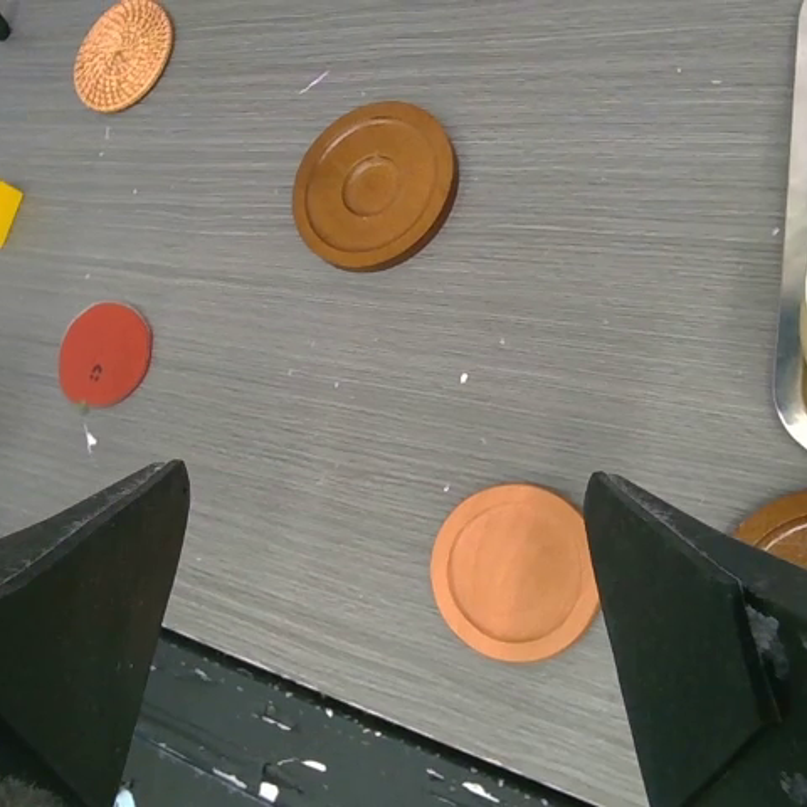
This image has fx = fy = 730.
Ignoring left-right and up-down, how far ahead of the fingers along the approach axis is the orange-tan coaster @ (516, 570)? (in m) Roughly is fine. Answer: about 0.09 m
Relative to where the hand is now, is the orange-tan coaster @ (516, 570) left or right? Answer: right
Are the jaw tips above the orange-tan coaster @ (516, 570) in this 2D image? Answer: yes
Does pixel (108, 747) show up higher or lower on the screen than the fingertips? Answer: lower
